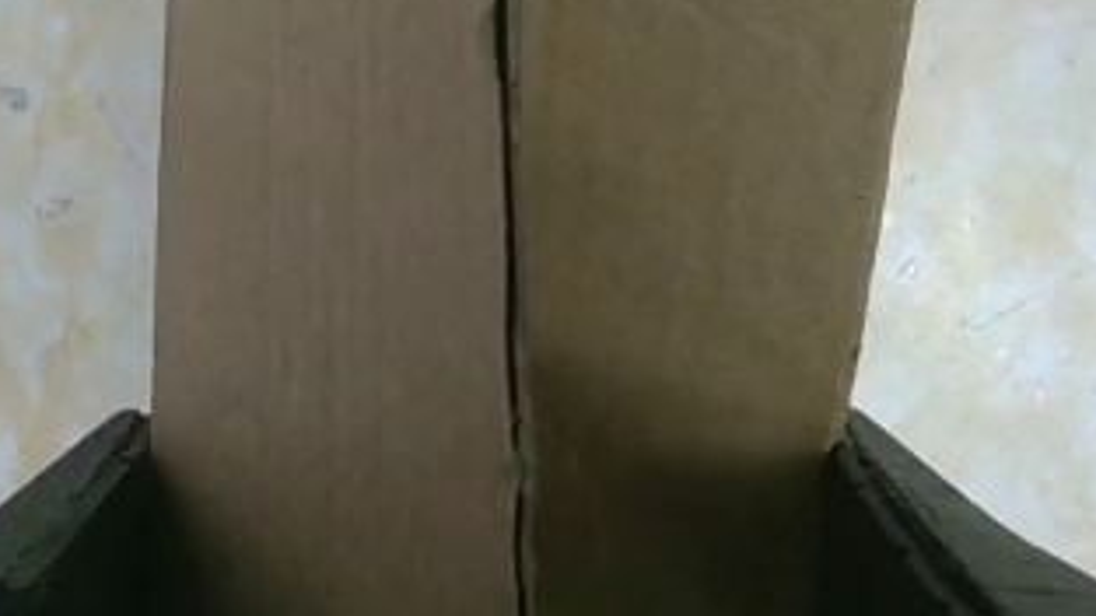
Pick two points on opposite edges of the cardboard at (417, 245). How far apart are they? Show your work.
Physical span ≈ 5.9 cm
Endpoints: (163, 230), (866, 273)
Span in the image = √((866 − 163)² + (273 − 230)²) = 704 px
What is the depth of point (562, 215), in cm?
10.9
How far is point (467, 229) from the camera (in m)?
0.102
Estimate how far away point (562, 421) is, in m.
0.114
